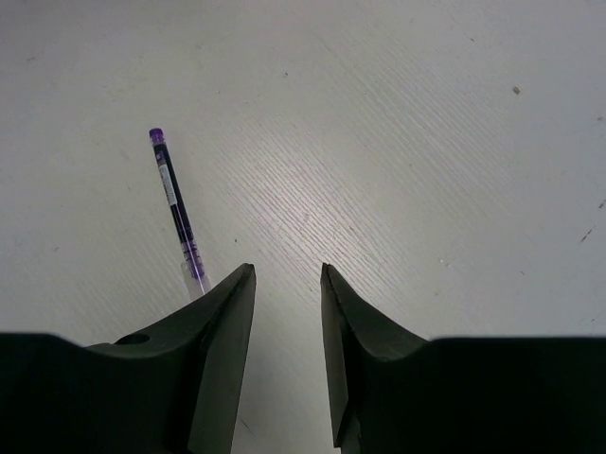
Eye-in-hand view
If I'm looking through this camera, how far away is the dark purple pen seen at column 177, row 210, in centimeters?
Maybe 25.5 centimeters.
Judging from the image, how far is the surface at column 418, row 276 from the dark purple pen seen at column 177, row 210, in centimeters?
Approximately 17.5 centimeters.
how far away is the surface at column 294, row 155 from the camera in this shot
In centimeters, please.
That's 27.3 centimeters.
